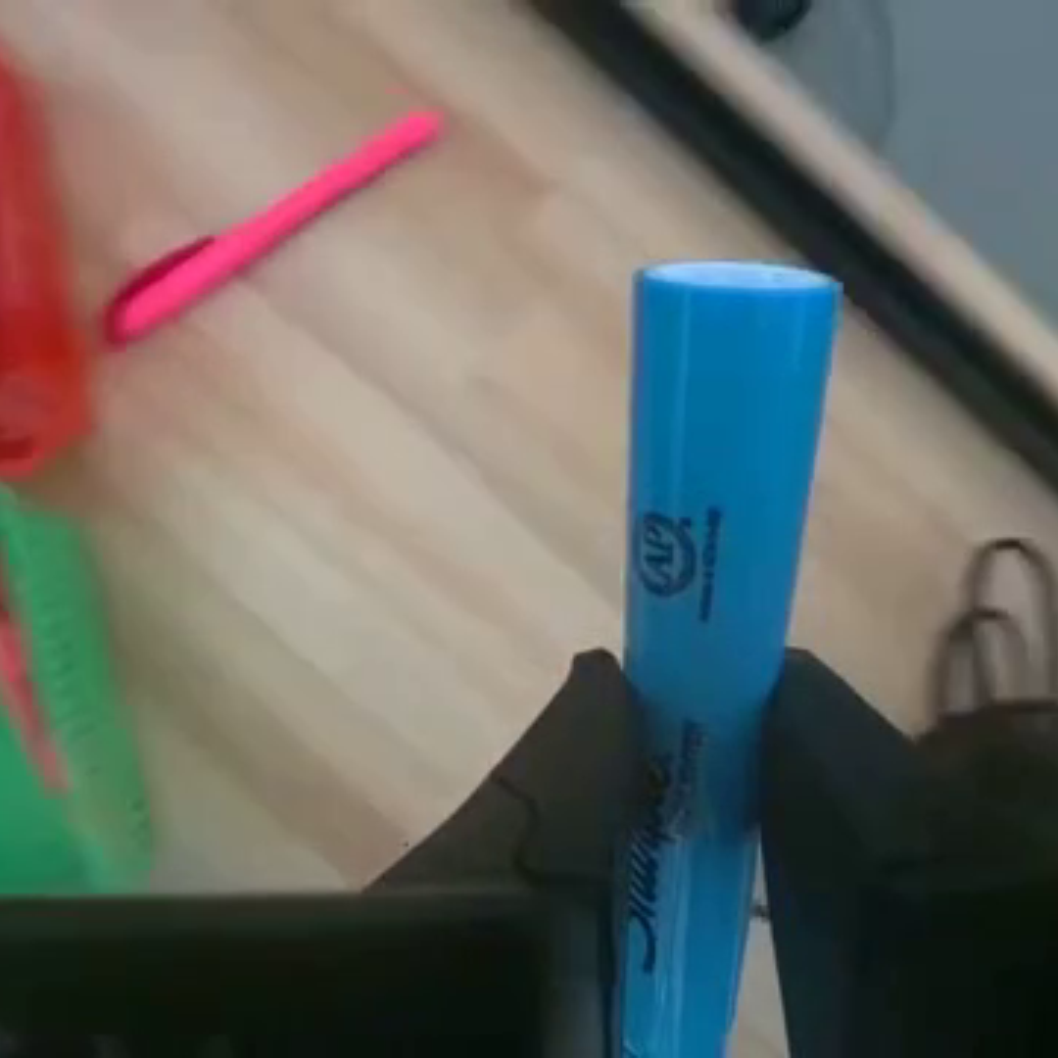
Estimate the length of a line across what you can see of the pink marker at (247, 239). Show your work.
Real size ≈ 13.6 cm
Edges: (105, 325), (442, 122)
Apparent size = √((442 - 105)² + (325 - 122)²) = 393 px
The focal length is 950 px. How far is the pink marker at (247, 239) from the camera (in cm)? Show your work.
Distance = focal length · real size / apparent size = 950 · 13.6 / 393 = 32.9 cm
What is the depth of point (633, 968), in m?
0.103
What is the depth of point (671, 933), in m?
0.101
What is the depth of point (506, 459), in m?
0.338
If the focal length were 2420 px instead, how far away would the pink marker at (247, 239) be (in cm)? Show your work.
Distance = focal length · real size / apparent size = 2420 · 13.6 / 393 = 83.7 cm
